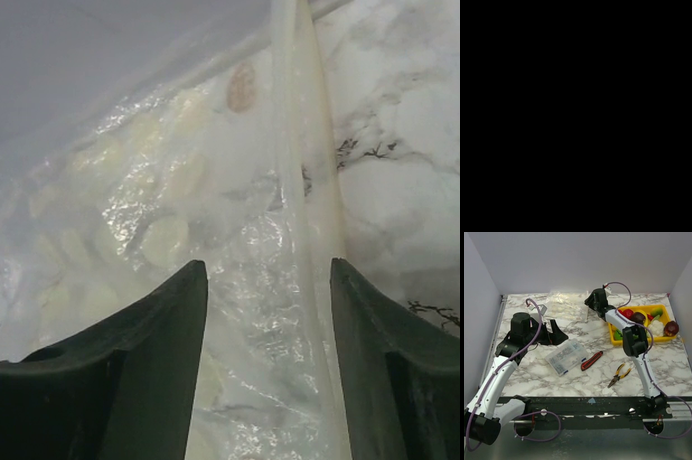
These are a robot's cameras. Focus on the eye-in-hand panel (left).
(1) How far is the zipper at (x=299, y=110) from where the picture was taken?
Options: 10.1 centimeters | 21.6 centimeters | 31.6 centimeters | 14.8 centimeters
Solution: 21.6 centimeters
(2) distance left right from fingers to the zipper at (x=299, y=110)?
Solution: Right 1.4 centimeters.
